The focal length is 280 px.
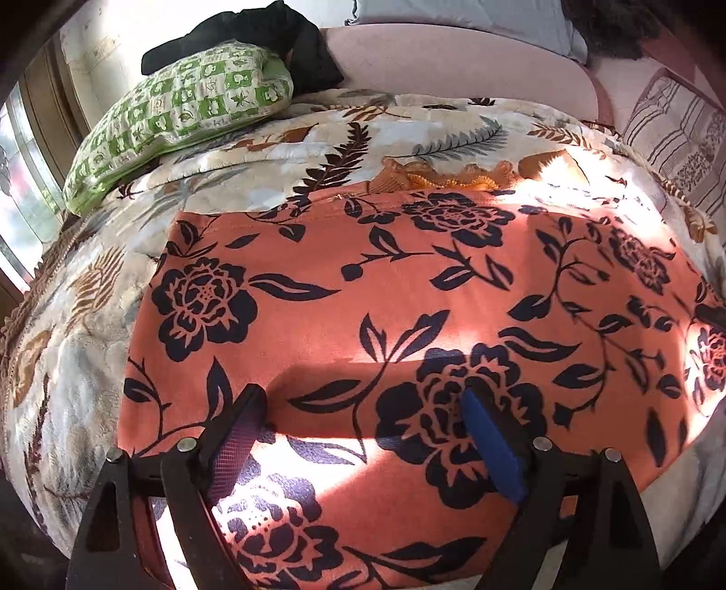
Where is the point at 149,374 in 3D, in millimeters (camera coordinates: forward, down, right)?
(117, 34, -116)

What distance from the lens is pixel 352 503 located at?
0.087 meters

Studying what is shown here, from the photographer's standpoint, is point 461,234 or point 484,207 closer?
point 461,234

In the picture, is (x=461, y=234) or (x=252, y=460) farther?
(x=461, y=234)

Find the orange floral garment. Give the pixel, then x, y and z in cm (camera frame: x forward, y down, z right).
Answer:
[408,326], at (12.7, 0.6, 2.1)

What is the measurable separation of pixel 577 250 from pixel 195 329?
0.246 meters

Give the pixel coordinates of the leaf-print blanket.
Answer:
[81,326]

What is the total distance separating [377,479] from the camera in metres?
0.092

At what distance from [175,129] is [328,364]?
1.528 ft

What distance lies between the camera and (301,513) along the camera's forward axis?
87 mm

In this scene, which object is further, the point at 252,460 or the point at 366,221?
the point at 366,221

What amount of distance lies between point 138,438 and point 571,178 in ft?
1.582

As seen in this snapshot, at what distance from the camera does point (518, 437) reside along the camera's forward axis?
72 mm

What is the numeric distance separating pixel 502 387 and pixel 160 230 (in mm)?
335

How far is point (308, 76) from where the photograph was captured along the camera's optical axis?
370 millimetres

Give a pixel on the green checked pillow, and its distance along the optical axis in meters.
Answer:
(181, 123), 0.298 meters

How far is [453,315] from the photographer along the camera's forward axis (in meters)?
0.128

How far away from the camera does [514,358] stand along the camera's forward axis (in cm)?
11.2

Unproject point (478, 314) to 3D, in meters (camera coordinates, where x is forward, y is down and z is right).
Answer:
(0.127, 0.001, 0.057)

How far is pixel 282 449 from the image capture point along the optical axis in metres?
0.101
